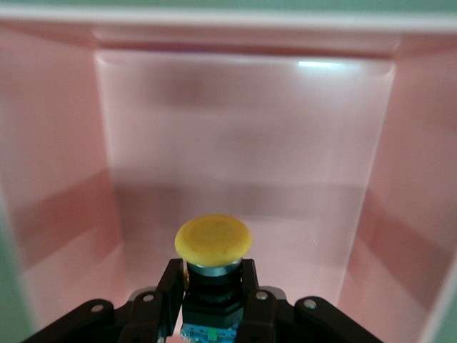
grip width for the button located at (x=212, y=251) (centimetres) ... 4
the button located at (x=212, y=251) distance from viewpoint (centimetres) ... 14
